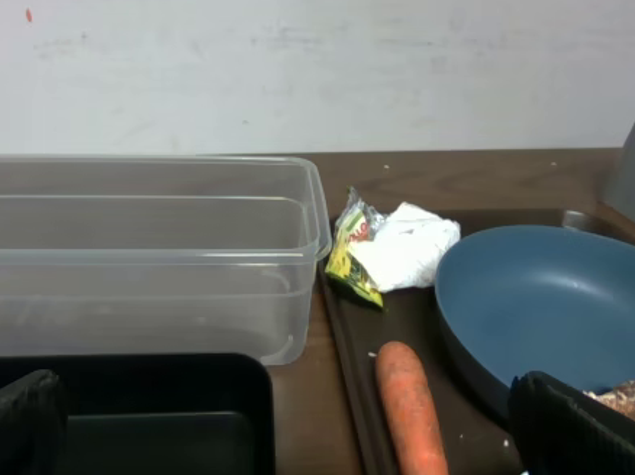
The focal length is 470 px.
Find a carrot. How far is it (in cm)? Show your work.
Pixel: (409, 410)
Opposite edges: (389, 424), (434, 412)
Size in the image = √((434 − 389)² + (424 − 412)²) = 47 px
Actual size ≈ 2.5 cm
Distance = focal length × actual size ÷ size in the image = 470 × 2.5 ÷ 47 = 25.0 cm
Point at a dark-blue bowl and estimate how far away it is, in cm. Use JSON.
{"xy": [567, 304], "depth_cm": 36.6}
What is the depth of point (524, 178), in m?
0.578
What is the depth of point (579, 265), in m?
0.370
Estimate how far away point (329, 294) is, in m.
0.369
